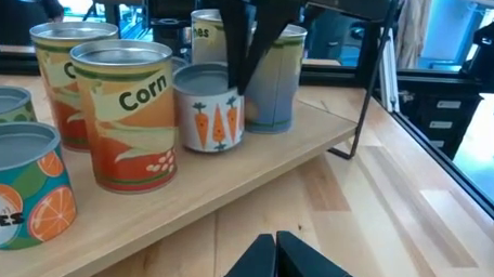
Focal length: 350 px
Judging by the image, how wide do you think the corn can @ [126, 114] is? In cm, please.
~6.2cm
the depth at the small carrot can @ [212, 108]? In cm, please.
~29.5cm
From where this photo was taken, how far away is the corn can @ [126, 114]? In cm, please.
~23.4cm
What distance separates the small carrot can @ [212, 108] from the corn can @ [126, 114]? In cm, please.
~8.3cm
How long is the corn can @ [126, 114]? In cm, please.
~11.2cm
